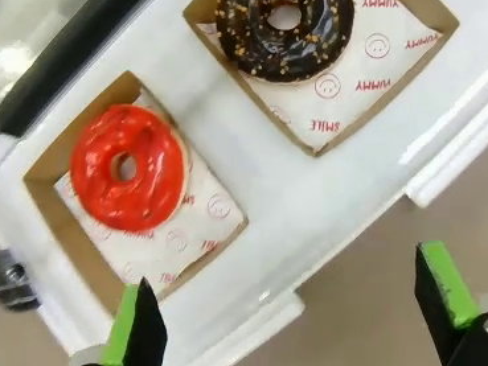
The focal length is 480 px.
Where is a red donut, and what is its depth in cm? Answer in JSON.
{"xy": [136, 202], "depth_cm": 32.1}
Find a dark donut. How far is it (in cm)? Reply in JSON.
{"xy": [274, 54], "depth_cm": 30.7}
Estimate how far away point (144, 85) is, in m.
0.336
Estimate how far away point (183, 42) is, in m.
0.352
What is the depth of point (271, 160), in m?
0.327
